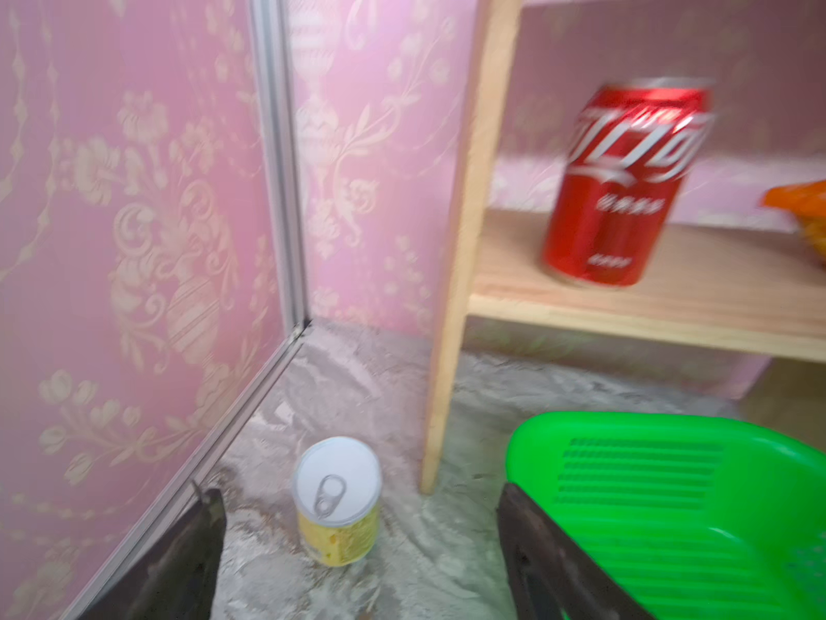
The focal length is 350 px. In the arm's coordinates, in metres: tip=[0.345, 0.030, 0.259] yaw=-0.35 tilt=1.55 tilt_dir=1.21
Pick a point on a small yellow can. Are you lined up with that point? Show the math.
Small yellow can: pixel (337, 498)
Going straight down, the gripper lands: below the image
Gap right in the image ≈ -0.010 m
Gap up in the image ≈ 0.118 m
Image right, in the arm's axes = (cos(yaw), sin(yaw)) = (cos(-0.35), sin(-0.35)) = (0.939, -0.343)
Image up, in the arm's axes = (-sin(yaw), cos(yaw)) = (0.343, 0.939)
Move = gap right * image right + gap up * image up = -0.010 * (0.939, -0.343) + 0.118 * (0.343, 0.939) = (0.031, 0.114) m
Goal = tip + move = (0.345, 0.030) + (0.031, 0.114) = (0.376, 0.144) m
Length of the move = sqrt(0.031^2 + 0.114^2) = 0.118 m
Lined up (within 0.02 m)? 0.118 >= 0.02, so no
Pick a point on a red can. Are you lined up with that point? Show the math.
Red can: pixel (622, 183)
Going straight down, the gripper lands: below the image
Gap right in the image ≈ 0.147 m
Gap up in the image ≈ 0.146 m
Image right, in the arm's axes = (cos(yaw), sin(yaw)) = (cos(-0.35), sin(-0.35)) = (0.939, -0.343)
Image up, in the arm's axes = (-sin(yaw), cos(yaw)) = (0.343, 0.939)
Move = gap right * image right + gap up * image up = 0.147 * (0.939, -0.343) + 0.146 * (0.343, 0.939) = (0.188, 0.087) m
Goal = tip + move = (0.345, 0.030) + (0.188, 0.087) = (0.533, 0.117) m
Length of the move = sqrt(0.188^2 + 0.087^2) = 0.207 m
Lined up (within 0.02 m)? 0.207 >= 0.02, so no
